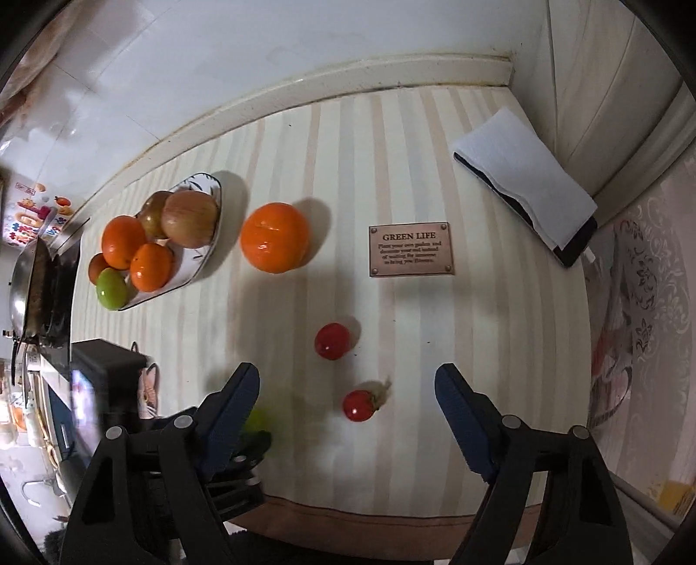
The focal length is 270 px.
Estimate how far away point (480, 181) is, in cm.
22.6
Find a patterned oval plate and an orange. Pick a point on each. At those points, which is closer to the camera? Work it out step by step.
Patterned oval plate: at (189, 261), depth ≈ 29.2 cm
Orange: at (274, 238), depth ≈ 22.0 cm
Depths: 22.0 < 29.2
Closer: orange
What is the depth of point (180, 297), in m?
0.299
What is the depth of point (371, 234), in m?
0.245
